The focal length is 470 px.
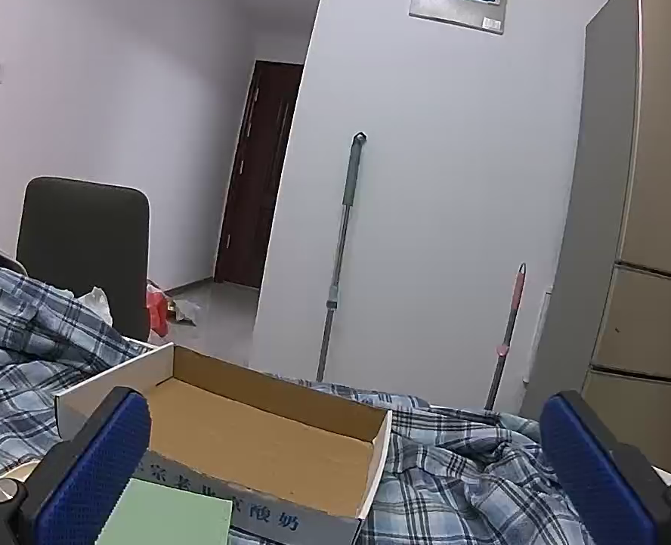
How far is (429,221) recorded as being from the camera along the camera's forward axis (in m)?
1.46

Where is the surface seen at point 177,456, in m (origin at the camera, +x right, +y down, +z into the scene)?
(-0.129, 0.151, 0.343)

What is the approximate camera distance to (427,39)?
140.2 centimetres

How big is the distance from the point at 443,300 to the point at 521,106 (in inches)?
27.31

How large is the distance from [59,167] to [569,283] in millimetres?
2275

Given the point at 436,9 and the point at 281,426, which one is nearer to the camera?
the point at 281,426

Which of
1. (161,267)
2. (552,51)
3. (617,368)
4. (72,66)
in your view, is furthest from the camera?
(161,267)

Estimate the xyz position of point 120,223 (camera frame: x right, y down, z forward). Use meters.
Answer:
(-0.554, -0.123, 1.103)

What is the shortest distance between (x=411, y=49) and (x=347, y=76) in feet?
0.77

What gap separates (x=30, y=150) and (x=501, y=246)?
2.03 m

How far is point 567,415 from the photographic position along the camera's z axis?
0.10m

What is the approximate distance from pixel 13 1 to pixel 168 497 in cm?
205.9

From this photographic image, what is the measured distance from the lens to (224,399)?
1.519 ft

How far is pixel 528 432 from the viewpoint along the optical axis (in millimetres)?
432

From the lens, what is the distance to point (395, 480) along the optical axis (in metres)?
0.38

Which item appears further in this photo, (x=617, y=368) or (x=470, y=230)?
(x=470, y=230)

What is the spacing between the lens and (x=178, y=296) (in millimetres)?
3647

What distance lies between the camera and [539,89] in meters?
1.36

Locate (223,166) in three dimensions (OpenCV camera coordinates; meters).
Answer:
(-1.023, -0.958, 4.073)

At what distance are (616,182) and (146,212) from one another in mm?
1217

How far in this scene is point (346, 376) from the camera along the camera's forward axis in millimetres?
1544

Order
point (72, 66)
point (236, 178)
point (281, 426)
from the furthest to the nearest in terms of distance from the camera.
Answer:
point (236, 178)
point (72, 66)
point (281, 426)

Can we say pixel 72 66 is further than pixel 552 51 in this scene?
Yes
